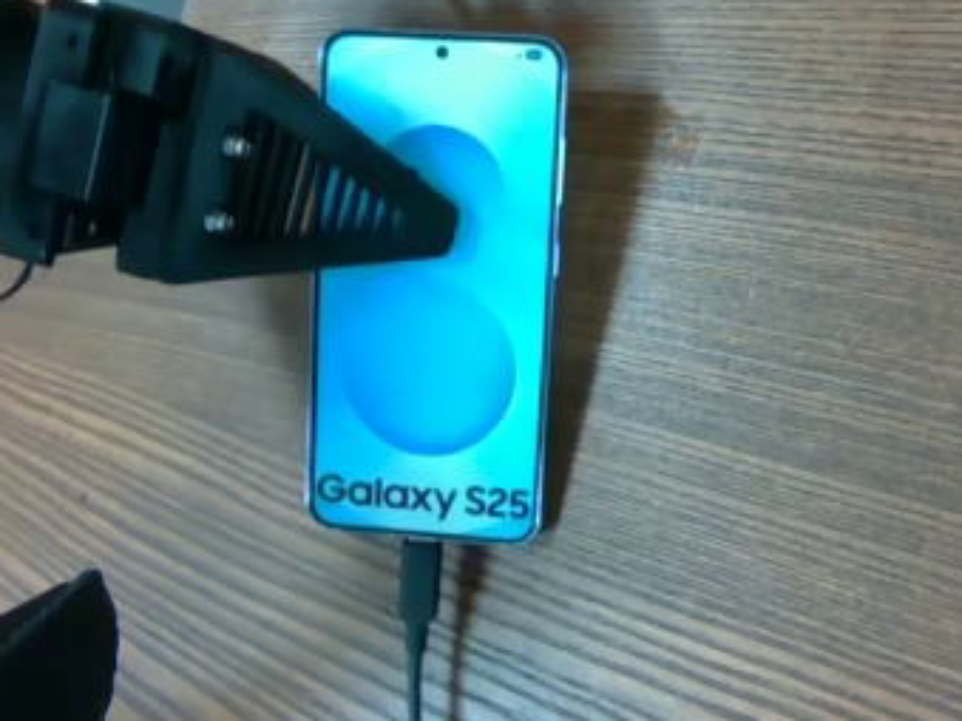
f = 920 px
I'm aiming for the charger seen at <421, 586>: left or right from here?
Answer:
left
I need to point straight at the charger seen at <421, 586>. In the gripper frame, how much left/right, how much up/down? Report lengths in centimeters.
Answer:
4.3 cm left, then 12.6 cm down
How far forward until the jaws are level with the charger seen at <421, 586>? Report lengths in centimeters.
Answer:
14.5 cm
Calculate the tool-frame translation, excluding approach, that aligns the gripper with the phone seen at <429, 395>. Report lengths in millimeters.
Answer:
38 mm left, then 65 mm down
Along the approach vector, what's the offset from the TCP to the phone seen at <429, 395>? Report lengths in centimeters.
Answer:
15.5 cm
